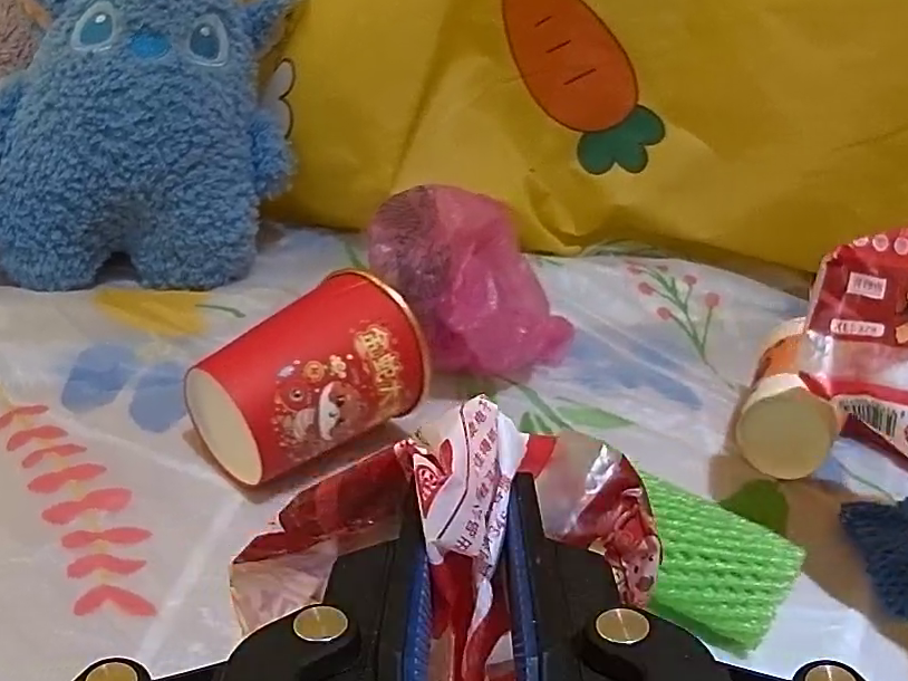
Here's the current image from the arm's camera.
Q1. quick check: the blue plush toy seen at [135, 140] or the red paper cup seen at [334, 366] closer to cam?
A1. the red paper cup

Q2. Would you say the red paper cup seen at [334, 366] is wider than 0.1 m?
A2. no

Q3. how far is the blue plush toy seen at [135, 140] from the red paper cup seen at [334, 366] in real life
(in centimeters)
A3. approximately 18.5 cm

